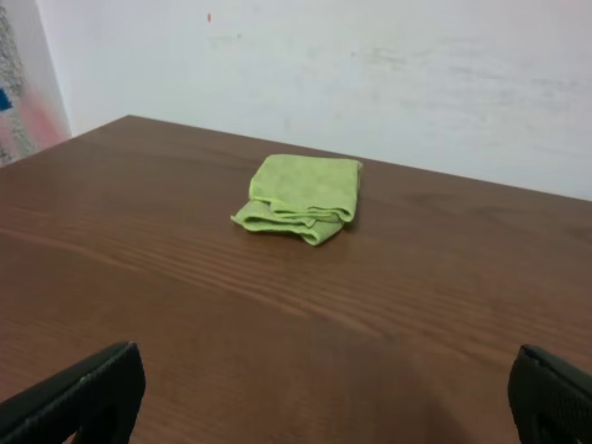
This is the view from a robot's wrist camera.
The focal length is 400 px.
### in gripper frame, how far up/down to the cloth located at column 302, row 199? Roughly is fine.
10 cm down

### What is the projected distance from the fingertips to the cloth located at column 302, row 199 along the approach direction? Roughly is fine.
34 cm

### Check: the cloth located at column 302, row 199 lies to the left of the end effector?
Yes

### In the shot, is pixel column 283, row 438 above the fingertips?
No

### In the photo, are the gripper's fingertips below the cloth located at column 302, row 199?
Yes

